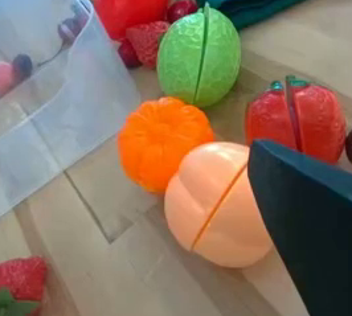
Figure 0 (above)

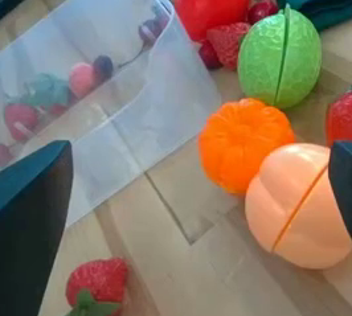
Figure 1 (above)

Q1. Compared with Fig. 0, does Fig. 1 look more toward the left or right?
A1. left

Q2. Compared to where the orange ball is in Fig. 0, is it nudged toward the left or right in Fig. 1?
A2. right

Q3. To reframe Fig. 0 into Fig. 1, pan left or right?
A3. left

